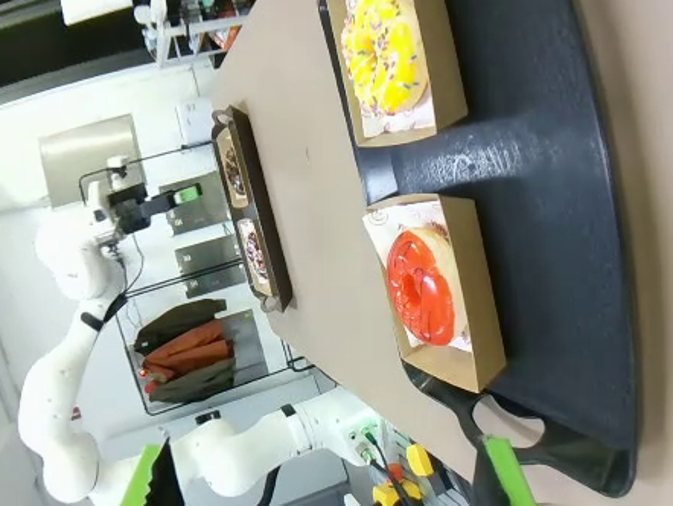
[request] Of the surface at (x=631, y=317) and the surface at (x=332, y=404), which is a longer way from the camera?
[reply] surface at (x=332, y=404)
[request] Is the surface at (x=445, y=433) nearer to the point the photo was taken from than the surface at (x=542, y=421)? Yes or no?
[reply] no
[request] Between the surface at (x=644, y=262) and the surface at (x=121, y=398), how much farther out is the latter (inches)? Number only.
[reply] 157.4
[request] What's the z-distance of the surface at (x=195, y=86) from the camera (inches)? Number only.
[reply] 169.2
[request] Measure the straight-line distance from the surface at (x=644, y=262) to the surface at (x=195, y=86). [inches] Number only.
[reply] 175.7
